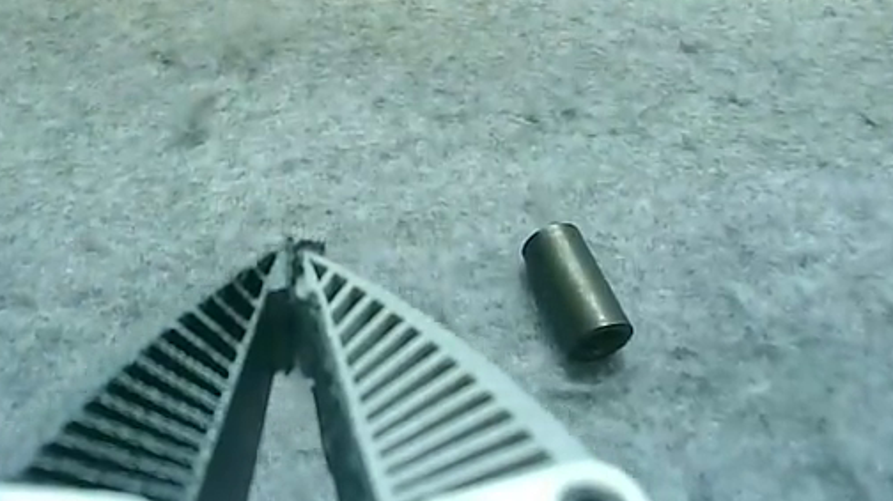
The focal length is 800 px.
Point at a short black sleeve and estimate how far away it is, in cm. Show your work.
Pixel: (576, 291)
Edges: (536, 230), (606, 356)
Span in the image = √((606 - 536)² + (356 - 230)²) = 144 px
Actual span ≈ 3.8 cm
Depth = focal length · actual span / span in the image = 800 · 3.8 / 144 = 21.1 cm
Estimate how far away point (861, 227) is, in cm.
24.4
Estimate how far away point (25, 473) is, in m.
0.079
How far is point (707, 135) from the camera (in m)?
0.273
